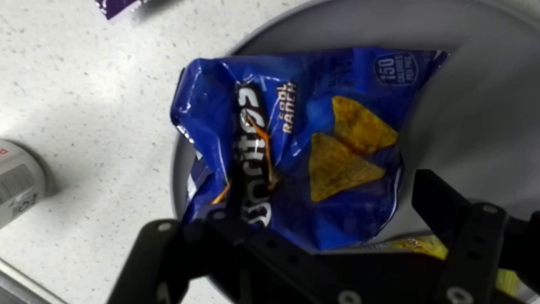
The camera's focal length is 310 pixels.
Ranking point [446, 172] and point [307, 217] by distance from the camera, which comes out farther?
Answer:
point [446, 172]
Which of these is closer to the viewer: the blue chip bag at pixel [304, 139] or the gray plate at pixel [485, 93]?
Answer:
blue chip bag
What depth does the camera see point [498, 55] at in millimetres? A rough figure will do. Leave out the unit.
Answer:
162
